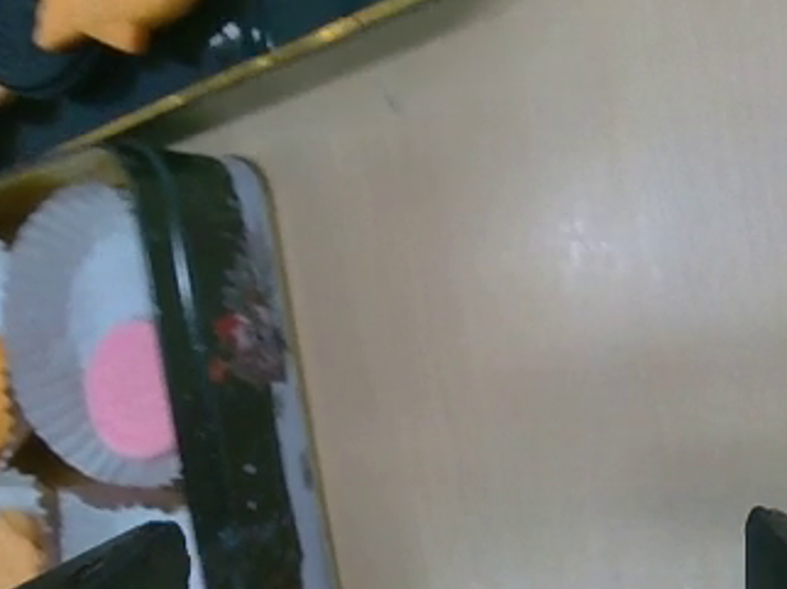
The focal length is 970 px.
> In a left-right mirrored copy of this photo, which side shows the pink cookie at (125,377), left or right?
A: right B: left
A
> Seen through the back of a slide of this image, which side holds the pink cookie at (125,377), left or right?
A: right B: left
A
